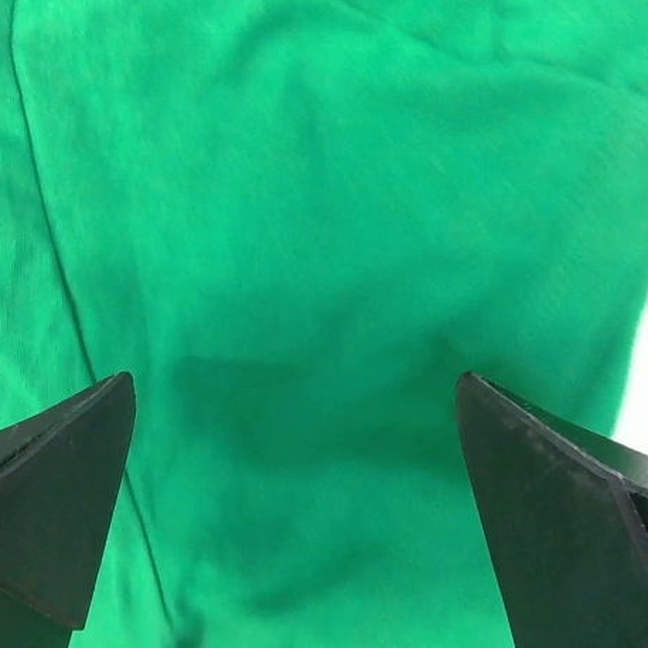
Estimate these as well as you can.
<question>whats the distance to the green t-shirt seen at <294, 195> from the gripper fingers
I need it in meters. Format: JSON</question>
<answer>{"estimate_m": 0.052}</answer>
